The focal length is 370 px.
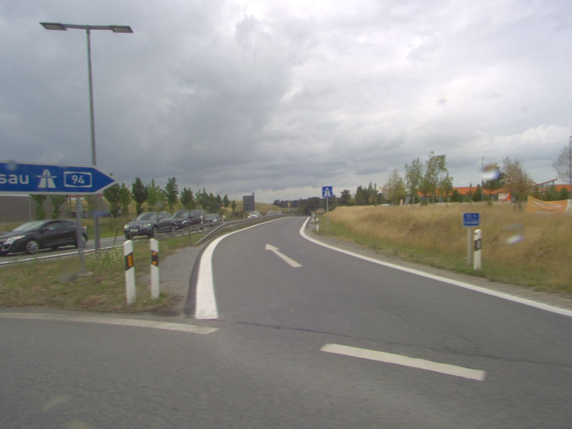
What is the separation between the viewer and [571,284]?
22.4 ft

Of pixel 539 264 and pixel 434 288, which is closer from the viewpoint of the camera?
pixel 434 288

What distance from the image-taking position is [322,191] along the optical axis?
28796 millimetres

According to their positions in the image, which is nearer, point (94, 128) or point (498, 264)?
point (498, 264)

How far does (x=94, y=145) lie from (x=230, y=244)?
6917mm

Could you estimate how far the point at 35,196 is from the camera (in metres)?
9.35

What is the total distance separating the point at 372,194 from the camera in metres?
75.6

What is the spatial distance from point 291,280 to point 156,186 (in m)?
62.7

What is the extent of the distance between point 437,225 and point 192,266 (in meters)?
14.7

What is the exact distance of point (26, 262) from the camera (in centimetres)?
1121

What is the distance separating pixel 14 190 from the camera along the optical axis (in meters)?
8.84

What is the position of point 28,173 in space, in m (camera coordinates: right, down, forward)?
(-6.24, -0.94, 9.00)

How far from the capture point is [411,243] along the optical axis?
16.7 meters

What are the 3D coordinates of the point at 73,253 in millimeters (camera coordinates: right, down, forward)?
(-8494, 1500, 14785)

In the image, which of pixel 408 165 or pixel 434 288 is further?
pixel 408 165

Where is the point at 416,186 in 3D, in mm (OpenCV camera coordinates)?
(15439, -3206, 43580)

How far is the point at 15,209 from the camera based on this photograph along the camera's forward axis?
57.5m

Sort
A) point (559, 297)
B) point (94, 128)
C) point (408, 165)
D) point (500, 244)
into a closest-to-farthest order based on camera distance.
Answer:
point (559, 297)
point (94, 128)
point (500, 244)
point (408, 165)

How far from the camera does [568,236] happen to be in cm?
1278

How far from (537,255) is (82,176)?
13616 mm

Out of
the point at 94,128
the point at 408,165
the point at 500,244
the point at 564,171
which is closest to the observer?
the point at 94,128

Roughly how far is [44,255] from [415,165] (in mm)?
39557

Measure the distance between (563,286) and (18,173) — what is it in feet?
39.0
